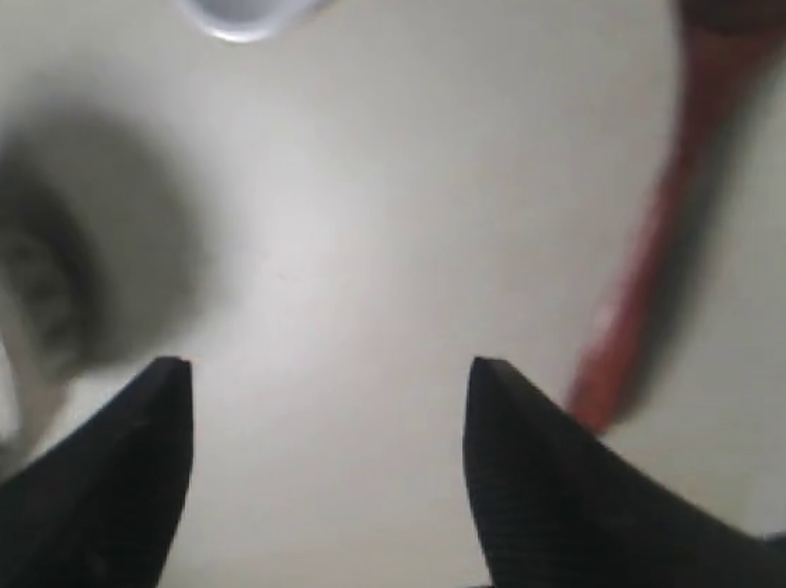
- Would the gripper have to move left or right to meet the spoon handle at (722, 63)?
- Right.
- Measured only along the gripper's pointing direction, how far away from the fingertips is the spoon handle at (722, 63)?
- Roughly 6.8 cm.
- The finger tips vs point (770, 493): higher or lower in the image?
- Higher.
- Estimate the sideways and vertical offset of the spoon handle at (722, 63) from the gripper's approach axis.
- 9.4 cm right; 4.9 cm up.
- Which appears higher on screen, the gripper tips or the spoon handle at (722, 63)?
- The spoon handle at (722, 63).
